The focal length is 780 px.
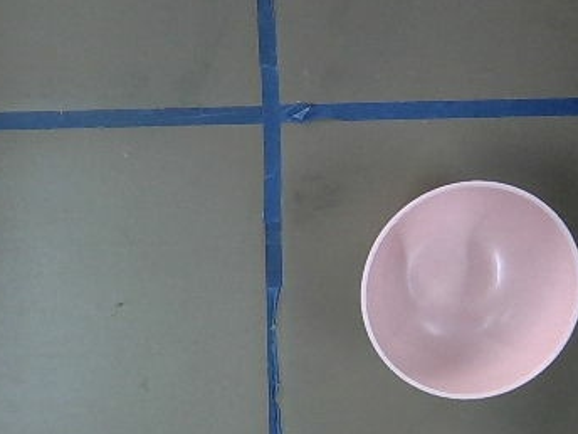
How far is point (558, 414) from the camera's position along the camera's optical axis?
0.48 meters

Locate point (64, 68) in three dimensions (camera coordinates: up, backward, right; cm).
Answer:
(8.1, -44.2, -12.4)

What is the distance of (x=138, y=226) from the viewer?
0.45m

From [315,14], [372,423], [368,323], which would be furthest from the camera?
[372,423]

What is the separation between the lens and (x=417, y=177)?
0.46 metres

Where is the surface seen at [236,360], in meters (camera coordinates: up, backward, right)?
(-0.087, -0.467, -0.032)

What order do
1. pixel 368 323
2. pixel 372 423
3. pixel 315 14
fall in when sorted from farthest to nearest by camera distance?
pixel 372 423 → pixel 315 14 → pixel 368 323

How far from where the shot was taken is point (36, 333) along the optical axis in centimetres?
46.2

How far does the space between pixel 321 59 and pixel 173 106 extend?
8.7 centimetres

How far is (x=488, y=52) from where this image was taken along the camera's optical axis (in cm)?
44.6

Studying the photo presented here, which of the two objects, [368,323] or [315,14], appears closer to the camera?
[368,323]

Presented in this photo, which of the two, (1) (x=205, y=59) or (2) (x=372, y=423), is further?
(2) (x=372, y=423)

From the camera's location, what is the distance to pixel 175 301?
461 millimetres

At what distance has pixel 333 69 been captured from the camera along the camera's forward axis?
0.45 meters

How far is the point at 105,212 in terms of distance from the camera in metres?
0.45

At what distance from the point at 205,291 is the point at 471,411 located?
180 mm

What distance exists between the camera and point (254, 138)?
0.45 metres

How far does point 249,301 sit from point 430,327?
0.363 feet

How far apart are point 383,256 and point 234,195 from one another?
9.3cm

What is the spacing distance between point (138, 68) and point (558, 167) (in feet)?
0.81

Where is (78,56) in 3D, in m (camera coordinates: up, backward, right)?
(0.088, -0.442, -0.116)

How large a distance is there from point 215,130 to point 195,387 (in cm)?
15.4
